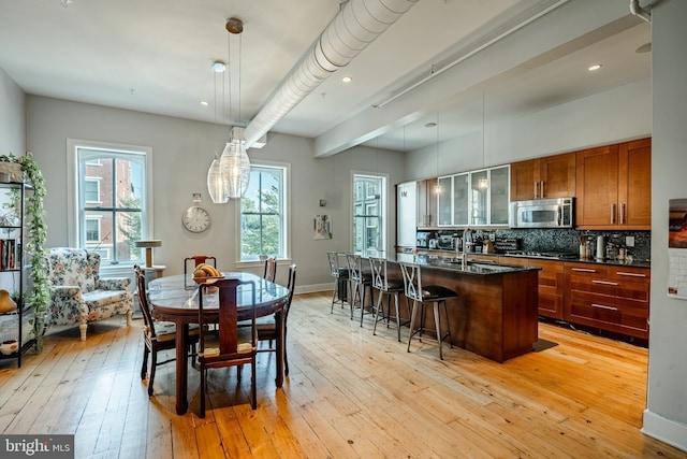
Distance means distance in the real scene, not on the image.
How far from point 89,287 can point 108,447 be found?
124 inches

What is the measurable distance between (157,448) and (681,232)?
3350mm

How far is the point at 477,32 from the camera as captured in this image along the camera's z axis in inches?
120

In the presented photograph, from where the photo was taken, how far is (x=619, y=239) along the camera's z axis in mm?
4398

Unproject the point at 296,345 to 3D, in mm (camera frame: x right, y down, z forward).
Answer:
(-522, 1297, 3758)

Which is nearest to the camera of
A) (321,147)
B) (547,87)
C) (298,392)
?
(298,392)

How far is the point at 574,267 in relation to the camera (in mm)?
4273

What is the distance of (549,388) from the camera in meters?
2.74

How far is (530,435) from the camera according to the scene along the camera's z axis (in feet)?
6.99

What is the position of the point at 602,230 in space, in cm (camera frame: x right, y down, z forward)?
(351, 1, 454)

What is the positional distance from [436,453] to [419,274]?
5.23 ft

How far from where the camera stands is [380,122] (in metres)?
4.86

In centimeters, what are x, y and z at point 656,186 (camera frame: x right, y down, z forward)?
(195, -27, 209)

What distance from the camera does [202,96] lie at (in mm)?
4652

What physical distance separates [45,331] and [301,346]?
3.27 meters

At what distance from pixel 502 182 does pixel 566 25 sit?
328cm

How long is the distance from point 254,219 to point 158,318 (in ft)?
12.9

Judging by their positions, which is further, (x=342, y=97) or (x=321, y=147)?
(x=321, y=147)

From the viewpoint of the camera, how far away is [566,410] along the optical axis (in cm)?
243

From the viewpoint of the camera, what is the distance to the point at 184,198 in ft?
18.3

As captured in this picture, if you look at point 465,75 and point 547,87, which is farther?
point 547,87

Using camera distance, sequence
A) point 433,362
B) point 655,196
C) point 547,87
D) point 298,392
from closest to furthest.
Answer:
1. point 655,196
2. point 298,392
3. point 433,362
4. point 547,87

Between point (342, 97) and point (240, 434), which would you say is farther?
point (342, 97)
